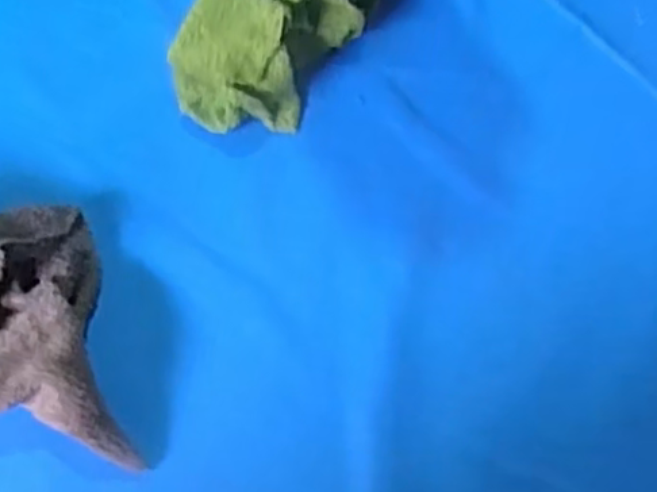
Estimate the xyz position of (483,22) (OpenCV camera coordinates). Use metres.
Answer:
(0.071, -0.103, 0.426)

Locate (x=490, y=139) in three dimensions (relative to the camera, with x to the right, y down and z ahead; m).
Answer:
(0.069, -0.045, 0.392)

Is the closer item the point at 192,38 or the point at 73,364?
the point at 73,364

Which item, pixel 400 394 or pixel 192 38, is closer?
pixel 400 394

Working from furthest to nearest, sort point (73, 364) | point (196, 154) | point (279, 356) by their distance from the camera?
point (196, 154) > point (279, 356) > point (73, 364)

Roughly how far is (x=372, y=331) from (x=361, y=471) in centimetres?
5.6

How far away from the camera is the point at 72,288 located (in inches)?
13.80

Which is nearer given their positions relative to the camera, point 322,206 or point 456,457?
point 456,457

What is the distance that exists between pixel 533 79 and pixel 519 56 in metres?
0.01

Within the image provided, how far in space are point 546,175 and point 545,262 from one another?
0.134 feet

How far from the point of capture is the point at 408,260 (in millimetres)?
365

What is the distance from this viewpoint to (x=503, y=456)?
1.104 feet

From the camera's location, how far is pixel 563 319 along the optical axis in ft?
1.17

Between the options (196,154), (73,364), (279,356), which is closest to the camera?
(73,364)

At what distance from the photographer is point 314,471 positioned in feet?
1.08

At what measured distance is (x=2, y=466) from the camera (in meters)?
0.33

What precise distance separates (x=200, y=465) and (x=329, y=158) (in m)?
0.14

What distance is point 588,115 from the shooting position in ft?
1.31

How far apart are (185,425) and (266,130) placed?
5.42 inches

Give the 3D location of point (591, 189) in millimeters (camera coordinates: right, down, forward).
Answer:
(109, -23, 383)

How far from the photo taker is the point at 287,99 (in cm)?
39.9

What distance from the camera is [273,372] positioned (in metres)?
0.35
